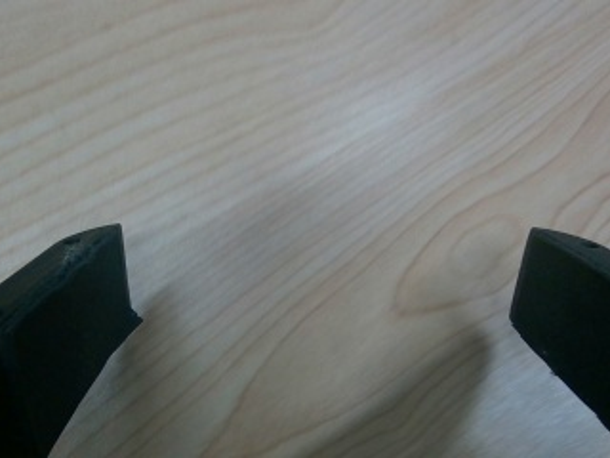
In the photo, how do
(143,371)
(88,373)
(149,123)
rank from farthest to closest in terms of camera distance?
(149,123), (143,371), (88,373)

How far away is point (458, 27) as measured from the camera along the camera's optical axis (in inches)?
5.97

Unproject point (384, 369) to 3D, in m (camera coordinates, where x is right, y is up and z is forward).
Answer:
(0.019, -0.033, 0.099)

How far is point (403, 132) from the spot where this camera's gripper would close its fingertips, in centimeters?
4.9

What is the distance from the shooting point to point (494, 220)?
119 millimetres

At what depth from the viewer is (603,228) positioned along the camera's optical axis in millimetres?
121

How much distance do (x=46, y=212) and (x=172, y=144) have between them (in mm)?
40

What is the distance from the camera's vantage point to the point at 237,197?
0.116m

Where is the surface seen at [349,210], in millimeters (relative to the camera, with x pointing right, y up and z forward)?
(12, 5, 117)

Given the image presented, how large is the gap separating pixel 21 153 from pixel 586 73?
7.26 inches

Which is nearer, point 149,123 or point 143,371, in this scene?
point 143,371

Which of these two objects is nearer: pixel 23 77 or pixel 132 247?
pixel 132 247

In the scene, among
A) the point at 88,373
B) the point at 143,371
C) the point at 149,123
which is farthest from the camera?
the point at 149,123

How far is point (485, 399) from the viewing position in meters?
0.098

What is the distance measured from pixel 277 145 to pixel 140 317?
0.203 ft

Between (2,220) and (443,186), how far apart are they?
123 mm

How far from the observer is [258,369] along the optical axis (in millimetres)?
97

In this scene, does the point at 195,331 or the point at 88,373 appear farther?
the point at 195,331

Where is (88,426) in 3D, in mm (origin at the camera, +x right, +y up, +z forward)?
(-48, -44, 89)

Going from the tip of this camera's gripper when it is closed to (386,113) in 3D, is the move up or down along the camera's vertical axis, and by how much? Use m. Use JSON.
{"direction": "up", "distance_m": 0.044}

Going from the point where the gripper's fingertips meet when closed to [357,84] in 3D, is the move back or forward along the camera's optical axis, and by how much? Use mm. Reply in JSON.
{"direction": "forward", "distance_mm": 23}

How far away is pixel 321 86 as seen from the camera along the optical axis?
135mm

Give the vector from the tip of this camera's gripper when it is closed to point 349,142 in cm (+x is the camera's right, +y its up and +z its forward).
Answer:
(1.0, 3.4, 1.3)

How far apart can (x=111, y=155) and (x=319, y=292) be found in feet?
0.237

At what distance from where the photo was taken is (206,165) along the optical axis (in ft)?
0.392

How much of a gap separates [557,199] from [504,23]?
2.87 inches

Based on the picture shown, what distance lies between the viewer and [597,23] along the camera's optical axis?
0.158 m
